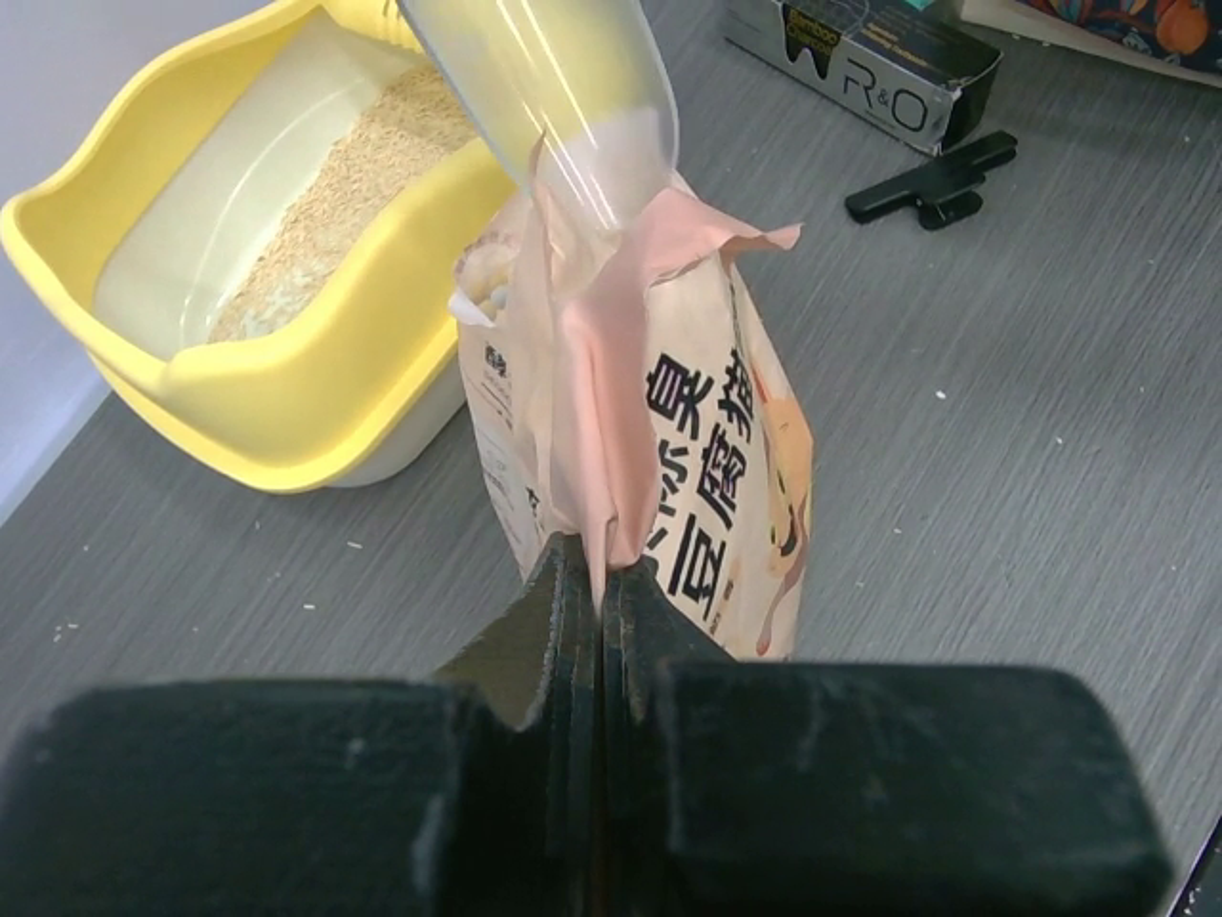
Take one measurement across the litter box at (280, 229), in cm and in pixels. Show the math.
Actual size ≈ 27.9 cm
Edge pixels: (149, 67), (440, 426)
Apparent size = √((440 − 149)² + (426 − 67)²) = 462 px
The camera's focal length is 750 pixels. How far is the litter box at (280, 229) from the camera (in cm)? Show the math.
Depth = focal length × actual size / apparent size = 750 × 27.9 / 462 = 45.3 cm
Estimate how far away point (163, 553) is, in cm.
50.3
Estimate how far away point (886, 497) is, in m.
0.40
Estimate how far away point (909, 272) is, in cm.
43.6
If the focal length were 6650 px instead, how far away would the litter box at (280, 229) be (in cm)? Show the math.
Depth = focal length × actual size / apparent size = 6650 × 27.9 / 462 = 401.6 cm
